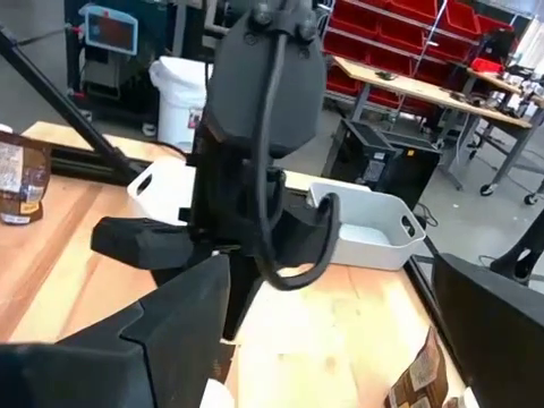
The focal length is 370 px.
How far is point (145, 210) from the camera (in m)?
0.493
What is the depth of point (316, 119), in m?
0.195
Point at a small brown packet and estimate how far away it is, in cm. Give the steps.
Location: (16, 154)
Edges: (18, 135), (18, 223)
Span in pixels = 223 − 135 = 88 px
Physical span ≈ 11.9 cm
Distance = focal length × physical span / span in pixels = 370 × 11.9 / 88 = 50.0 cm
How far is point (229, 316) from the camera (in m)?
0.306
